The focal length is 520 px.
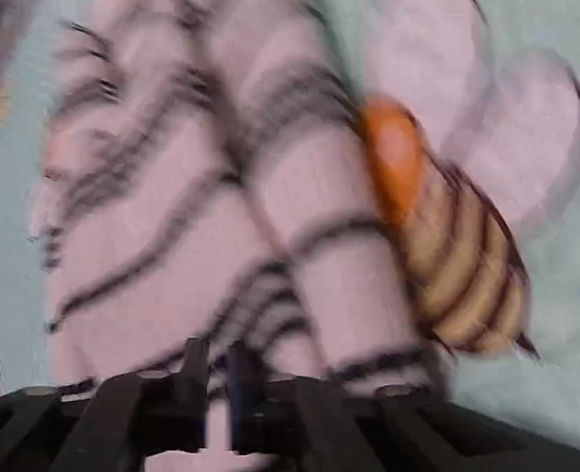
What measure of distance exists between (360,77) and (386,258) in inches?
2.75

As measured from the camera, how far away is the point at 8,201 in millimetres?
609

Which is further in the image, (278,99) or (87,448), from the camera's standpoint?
(278,99)

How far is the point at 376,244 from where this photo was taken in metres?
0.145

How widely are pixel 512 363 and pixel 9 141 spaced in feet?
2.431

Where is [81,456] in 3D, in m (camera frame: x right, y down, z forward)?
(-0.029, 0.031, 0.065)

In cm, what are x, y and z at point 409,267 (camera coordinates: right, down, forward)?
(3.5, 0.9, 15.1)

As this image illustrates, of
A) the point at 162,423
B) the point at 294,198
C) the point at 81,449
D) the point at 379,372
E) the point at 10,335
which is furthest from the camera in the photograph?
the point at 10,335

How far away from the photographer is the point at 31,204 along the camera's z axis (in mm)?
500

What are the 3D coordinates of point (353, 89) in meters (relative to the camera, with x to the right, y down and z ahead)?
(0.023, -0.051, 0.180)

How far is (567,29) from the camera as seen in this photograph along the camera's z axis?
0.120 metres

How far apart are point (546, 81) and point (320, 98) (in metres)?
0.074

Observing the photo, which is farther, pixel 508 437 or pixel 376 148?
pixel 376 148

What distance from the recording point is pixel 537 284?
4.74 inches

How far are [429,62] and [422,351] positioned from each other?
0.287ft

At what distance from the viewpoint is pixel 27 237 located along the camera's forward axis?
0.493m

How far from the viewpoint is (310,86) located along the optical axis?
6.71 inches

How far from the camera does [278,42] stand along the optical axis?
184mm

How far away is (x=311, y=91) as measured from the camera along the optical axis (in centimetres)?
17.0

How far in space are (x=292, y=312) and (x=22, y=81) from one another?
71.8cm

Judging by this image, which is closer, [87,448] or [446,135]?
[87,448]

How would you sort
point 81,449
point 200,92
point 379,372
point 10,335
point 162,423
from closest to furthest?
point 81,449, point 162,423, point 379,372, point 200,92, point 10,335
